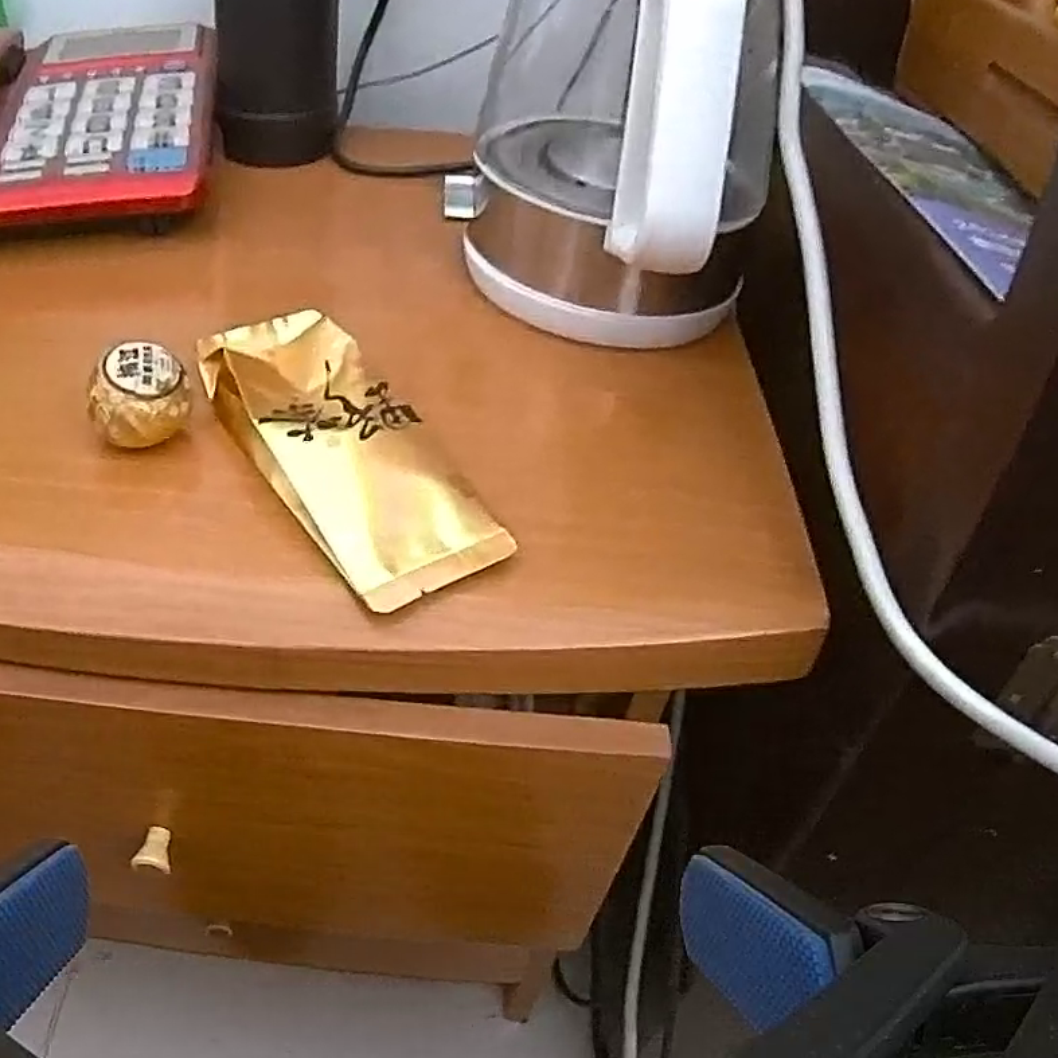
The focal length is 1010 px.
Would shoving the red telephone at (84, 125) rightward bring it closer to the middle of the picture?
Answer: yes
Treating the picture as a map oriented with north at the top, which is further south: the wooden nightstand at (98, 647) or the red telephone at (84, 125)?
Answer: the wooden nightstand
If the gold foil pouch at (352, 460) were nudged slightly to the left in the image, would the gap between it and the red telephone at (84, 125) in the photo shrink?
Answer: yes
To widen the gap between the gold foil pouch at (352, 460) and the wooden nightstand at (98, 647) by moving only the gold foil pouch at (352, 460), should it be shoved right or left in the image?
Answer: right
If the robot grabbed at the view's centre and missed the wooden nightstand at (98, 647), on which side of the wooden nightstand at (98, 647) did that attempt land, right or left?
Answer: right
